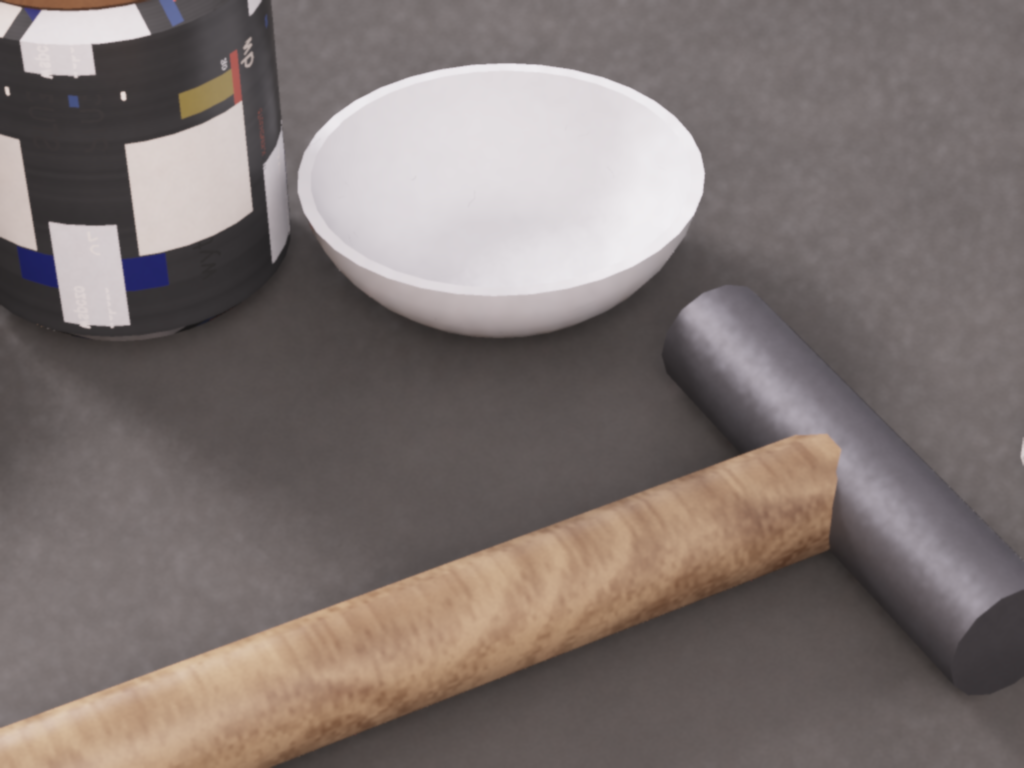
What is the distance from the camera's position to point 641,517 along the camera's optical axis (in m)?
0.517

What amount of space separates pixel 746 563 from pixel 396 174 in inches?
6.27

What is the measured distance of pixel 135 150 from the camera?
566 mm

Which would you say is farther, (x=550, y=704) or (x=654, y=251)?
(x=654, y=251)

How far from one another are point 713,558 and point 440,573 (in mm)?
55

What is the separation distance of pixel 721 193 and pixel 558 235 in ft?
0.153

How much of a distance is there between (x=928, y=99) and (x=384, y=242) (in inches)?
6.11

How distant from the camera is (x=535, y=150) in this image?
0.641 metres

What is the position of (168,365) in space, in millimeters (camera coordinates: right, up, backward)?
(-79, 4, -598)

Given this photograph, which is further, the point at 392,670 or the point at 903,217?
the point at 903,217

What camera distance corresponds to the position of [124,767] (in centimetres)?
47.5

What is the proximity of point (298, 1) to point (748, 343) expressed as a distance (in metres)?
0.220

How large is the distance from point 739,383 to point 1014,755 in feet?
0.334

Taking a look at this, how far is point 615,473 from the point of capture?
0.566 metres

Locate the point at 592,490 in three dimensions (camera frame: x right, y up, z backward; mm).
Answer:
(17, -23, -562)

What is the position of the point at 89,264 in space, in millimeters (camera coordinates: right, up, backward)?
(-95, 27, -584)

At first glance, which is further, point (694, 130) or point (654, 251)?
point (694, 130)

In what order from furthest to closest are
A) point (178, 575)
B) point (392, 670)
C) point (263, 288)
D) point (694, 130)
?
point (694, 130), point (263, 288), point (178, 575), point (392, 670)

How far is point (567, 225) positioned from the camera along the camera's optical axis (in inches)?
24.85

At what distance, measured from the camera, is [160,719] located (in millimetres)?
479

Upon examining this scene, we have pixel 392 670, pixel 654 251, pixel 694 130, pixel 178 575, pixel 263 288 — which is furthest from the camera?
pixel 694 130

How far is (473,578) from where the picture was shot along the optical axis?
19.86 inches

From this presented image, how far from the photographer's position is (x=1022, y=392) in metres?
0.585
